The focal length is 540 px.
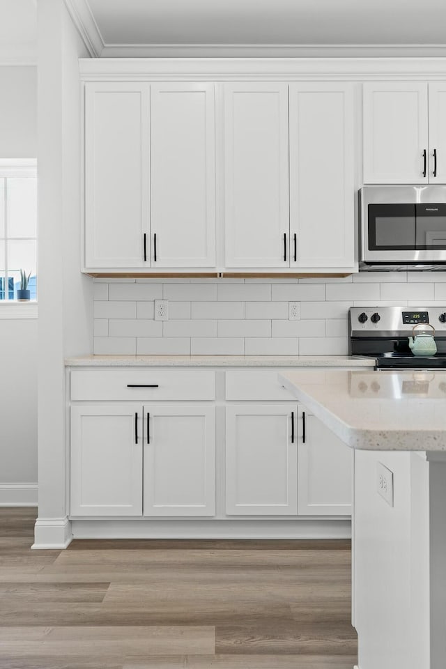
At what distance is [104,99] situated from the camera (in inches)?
118

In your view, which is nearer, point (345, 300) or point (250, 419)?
point (250, 419)

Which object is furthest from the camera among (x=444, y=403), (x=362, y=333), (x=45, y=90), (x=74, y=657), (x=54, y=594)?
(x=362, y=333)

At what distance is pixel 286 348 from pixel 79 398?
51.8 inches

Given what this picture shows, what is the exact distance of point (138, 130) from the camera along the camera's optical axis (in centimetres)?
301

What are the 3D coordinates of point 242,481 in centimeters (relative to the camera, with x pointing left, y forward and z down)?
(-10, 280, 77)

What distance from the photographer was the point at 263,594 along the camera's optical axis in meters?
2.17

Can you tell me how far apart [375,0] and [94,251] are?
6.62ft

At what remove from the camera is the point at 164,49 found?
131 inches

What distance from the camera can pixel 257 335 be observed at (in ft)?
11.1

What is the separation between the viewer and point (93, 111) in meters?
3.00

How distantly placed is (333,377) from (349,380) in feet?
0.28

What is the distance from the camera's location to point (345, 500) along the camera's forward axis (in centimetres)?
279

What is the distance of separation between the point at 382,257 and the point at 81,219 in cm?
169

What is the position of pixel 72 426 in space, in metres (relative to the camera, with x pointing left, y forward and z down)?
(0.78, 2.77, 0.47)

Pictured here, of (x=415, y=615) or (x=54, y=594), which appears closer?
(x=415, y=615)

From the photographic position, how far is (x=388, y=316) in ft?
10.8

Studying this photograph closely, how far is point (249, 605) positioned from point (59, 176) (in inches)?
84.2

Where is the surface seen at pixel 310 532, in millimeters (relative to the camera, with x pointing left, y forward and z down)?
(-461, 2840, 1041)

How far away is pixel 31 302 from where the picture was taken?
3.38m

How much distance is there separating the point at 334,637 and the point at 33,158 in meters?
3.07

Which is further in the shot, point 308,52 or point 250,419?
point 308,52

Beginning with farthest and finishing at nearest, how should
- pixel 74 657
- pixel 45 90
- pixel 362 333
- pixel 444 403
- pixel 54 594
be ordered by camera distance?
pixel 362 333, pixel 45 90, pixel 54 594, pixel 74 657, pixel 444 403
